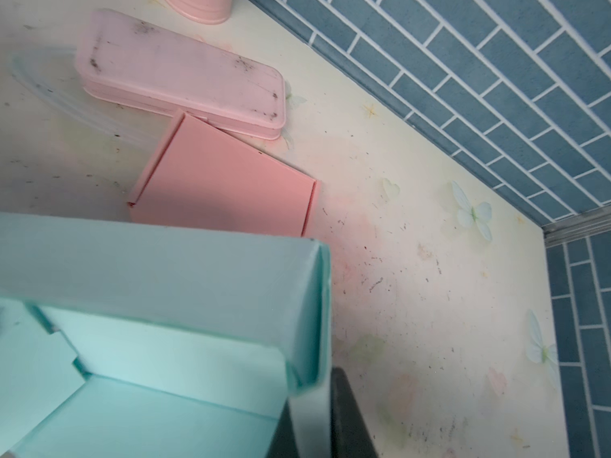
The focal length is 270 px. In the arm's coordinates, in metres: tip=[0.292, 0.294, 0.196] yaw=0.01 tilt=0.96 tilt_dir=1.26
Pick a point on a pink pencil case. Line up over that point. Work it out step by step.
Pink pencil case: at (144, 67)
Where the gripper would land: (231, 368)
Gap right in the picture ≈ -0.120 m
Gap up in the picture ≈ 0.258 m
Picture right, in the arm's axes = (cos(yaw), sin(yaw)) = (cos(0.01), sin(0.01)) = (1.000, 0.010)
Picture up, in the arm's axes = (-sin(yaw), cos(yaw)) = (-0.010, 1.000)
Move = gap right × picture right + gap up × picture up = -0.120 × (1.000, 0.010) + 0.258 × (-0.010, 1.000) = (-0.123, 0.257) m
New position = tip + move = (0.292, 0.294) + (-0.123, 0.257) = (0.169, 0.551) m
Distance to move = √((-0.123)² + 0.257²) = 0.285 m
Already lined up (within 0.02 m)? 0.285 ≥ 0.02, so no
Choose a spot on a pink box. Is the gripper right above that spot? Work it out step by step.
Pink box: at (208, 182)
Where the gripper would land: (231, 368)
Gap right in the picture ≈ -0.044 m
Gap up in the picture ≈ 0.146 m
Picture right, in the arm's axes = (cos(yaw), sin(yaw)) = (cos(0.01), sin(0.01)) = (1.000, 0.010)
Picture up, in the arm's axes = (-sin(yaw), cos(yaw)) = (-0.010, 1.000)
Move = gap right × picture right + gap up × picture up = -0.044 × (1.000, 0.010) + 0.146 × (-0.010, 1.000) = (-0.045, 0.146) m
New position = tip + move = (0.292, 0.294) + (-0.045, 0.146) = (0.247, 0.440) m
Distance to move = √((-0.045)² + 0.146²) = 0.153 m
Lined up (within 0.02 m)? 0.153 ≥ 0.02, so no
